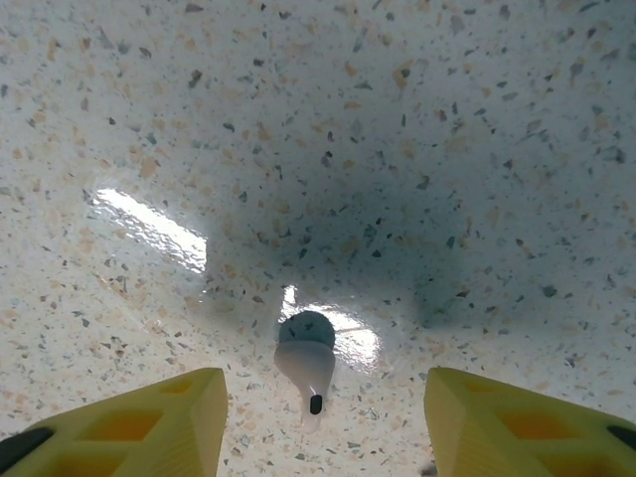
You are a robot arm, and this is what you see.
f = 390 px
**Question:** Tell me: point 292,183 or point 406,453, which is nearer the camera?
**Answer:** Point 292,183.

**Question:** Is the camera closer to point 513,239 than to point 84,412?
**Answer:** No.

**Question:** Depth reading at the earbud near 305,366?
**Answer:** Around 10.3 cm.

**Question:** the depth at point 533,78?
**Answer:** Around 8.6 cm.

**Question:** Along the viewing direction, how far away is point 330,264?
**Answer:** Around 10.2 cm.

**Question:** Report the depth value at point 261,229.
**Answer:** Around 10.0 cm.

